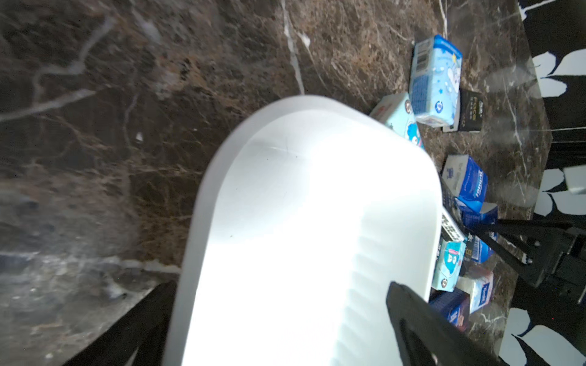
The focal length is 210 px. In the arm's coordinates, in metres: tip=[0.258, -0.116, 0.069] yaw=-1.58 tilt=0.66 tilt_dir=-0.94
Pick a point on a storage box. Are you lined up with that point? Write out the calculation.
Storage box: pixel (301, 206)
Where the gripper would land if it went straight down: (249, 253)
Error right in the image ≈ 0.039 m
Error up in the image ≈ 0.026 m
Image right, in the arm's axes = (cos(yaw), sin(yaw)) = (cos(-1.58), sin(-1.58)) = (-0.009, -1.000)
Image up, in the arm's axes = (-sin(yaw), cos(yaw)) = (1.000, -0.009)
Move = error right × image right + error up × image up = 0.039 × (-0.009, -1.000) + 0.026 × (1.000, -0.009) = (0.026, -0.039) m
New position = tip + move = (0.258, -0.116) + (0.026, -0.039) = (0.284, -0.155) m
Distance to move = √(0.026² + (-0.039)²) = 0.047 m
Lined up (within 0.02 m)? 0.047 ≥ 0.02, so no
